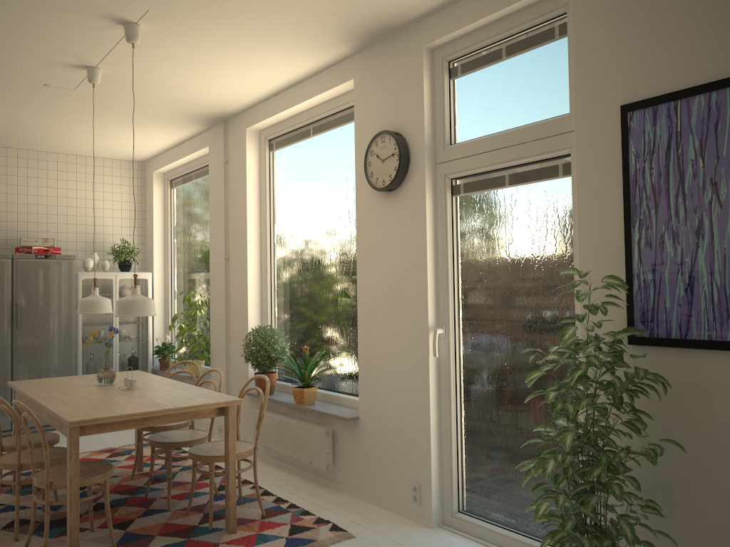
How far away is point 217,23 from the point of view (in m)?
3.64

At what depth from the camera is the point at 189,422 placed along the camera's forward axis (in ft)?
15.1

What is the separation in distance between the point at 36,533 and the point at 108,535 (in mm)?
433

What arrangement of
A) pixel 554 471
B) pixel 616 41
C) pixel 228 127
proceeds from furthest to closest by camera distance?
1. pixel 228 127
2. pixel 554 471
3. pixel 616 41

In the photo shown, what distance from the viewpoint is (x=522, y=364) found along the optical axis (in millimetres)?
3208

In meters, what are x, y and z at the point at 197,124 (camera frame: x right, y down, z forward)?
(-1.54, -1.33, 5.80)

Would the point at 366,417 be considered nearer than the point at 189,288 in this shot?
Yes

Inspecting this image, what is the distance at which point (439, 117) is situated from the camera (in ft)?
12.0

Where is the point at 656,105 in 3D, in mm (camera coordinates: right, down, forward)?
(1165, -654, 2522)

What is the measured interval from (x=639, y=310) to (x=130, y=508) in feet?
10.5

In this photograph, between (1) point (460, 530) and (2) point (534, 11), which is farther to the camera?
(1) point (460, 530)

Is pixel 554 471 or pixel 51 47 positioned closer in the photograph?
pixel 554 471

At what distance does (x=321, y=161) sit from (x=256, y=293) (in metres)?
1.35

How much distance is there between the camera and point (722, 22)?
2.35 m

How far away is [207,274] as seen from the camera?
6.46 meters

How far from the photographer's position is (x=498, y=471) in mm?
3327

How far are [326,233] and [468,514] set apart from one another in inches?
87.2

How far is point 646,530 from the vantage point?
8.41 ft

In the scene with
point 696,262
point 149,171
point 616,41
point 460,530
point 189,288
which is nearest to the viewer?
point 696,262

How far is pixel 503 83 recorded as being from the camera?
10.9 feet

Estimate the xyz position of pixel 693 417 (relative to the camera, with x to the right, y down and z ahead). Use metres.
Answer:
(1.26, 0.57, 2.42)

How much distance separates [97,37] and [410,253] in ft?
7.51

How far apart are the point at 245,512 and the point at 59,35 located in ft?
10.1
